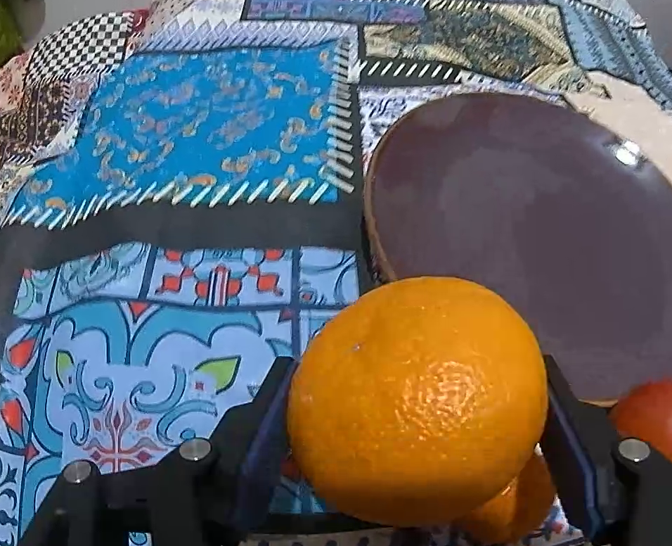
**I need to know which is nearer the camera, pixel 284,100 or pixel 95,269. Use a full sentence.**
Depth-wise, of pixel 284,100 and pixel 95,269, the nearer is pixel 95,269.

**Compared with pixel 278,268, is pixel 97,442 closer to the camera?**
Yes

**Pixel 653,91 is how far from the camera? Use a full sentence.**
The camera sees pixel 653,91 at a depth of 371 mm.

**In the actual world, pixel 92,58 is how far from pixel 97,442? Use a full sentence.**
Measured point to point, pixel 92,58 and pixel 97,442 are 770 mm apart.

**Not the pixel distance, the real one: how far is pixel 117,407 from pixel 278,268? Use a full sentence.**
The distance separating pixel 117,407 and pixel 278,268 is roughly 89 mm.

